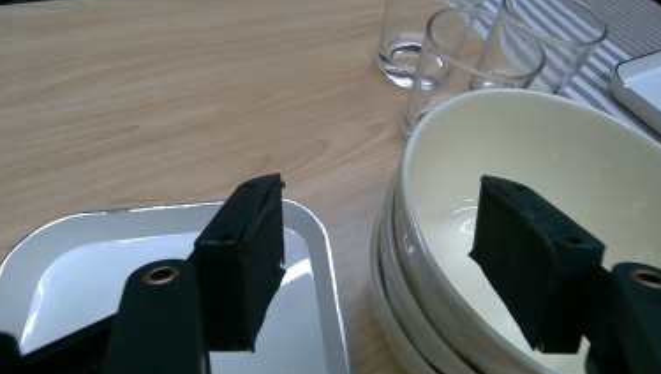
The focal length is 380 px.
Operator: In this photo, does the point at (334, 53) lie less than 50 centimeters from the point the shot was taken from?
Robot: Yep.
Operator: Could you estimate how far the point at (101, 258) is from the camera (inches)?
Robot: 8.0 inches.
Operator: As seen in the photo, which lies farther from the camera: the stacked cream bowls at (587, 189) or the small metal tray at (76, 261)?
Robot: The small metal tray.
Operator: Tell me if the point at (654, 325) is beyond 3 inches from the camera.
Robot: Nope.
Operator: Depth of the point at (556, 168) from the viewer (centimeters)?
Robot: 17.6 centimeters.
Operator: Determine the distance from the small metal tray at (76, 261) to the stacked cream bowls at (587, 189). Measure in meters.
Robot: 0.254 meters.
